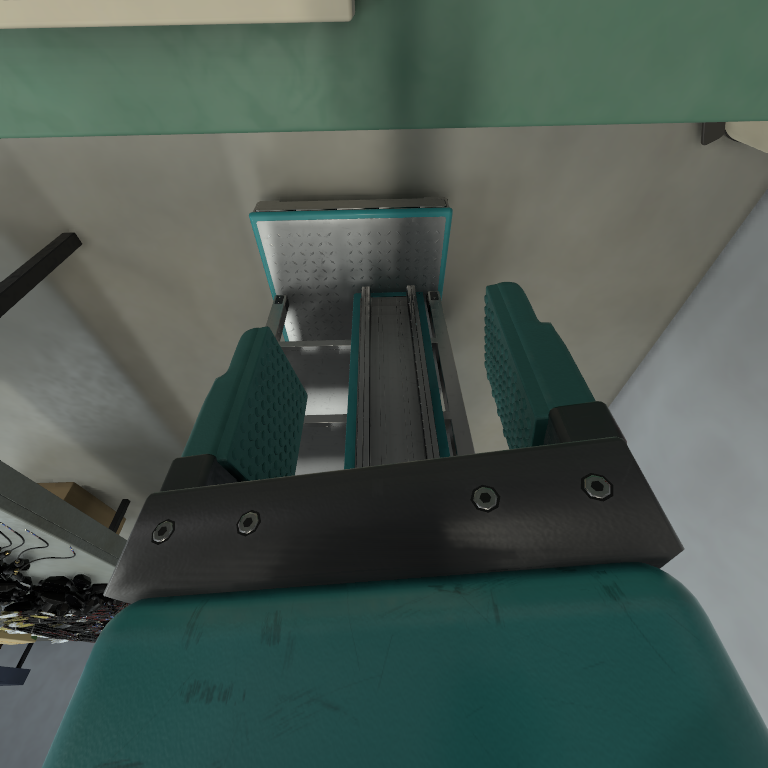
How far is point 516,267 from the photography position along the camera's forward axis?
4.122 ft

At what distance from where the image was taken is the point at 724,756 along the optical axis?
1.46 inches

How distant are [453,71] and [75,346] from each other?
1.786 meters

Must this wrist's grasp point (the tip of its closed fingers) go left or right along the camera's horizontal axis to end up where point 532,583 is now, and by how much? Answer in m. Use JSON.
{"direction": "right", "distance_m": 0.021}

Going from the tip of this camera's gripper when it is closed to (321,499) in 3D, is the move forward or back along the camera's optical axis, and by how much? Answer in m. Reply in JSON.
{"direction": "back", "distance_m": 0.064}

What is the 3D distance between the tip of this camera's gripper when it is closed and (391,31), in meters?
0.283

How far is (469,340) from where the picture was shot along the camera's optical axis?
1.503m

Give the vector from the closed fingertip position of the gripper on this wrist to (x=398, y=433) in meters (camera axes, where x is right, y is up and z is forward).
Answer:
(0.032, -0.122, 0.656)

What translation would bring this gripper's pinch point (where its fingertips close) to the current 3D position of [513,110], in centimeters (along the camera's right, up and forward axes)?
(11.0, 21.9, 17.3)

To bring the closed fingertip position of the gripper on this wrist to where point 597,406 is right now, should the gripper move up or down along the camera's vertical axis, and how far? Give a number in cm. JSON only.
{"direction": "down", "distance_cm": 1.8}

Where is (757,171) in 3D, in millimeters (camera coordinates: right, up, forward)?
(1088, 619, 1044)

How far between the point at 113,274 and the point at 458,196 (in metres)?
1.185

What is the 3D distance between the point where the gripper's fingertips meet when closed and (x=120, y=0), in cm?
28.4

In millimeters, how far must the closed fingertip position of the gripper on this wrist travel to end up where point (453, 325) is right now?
1359

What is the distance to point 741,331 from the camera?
117.0cm

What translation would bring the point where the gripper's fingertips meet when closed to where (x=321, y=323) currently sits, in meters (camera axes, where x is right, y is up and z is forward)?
(-0.217, 0.196, 1.112)

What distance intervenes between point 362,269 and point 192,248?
0.577m

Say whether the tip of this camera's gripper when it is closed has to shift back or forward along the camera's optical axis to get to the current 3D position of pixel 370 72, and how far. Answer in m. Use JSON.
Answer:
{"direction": "forward", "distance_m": 0.153}

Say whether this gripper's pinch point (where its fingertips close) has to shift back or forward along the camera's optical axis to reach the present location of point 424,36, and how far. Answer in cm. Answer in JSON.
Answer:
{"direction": "forward", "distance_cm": 13.8}

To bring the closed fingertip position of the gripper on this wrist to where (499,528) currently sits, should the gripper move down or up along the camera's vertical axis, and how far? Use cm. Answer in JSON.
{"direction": "down", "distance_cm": 3.6}
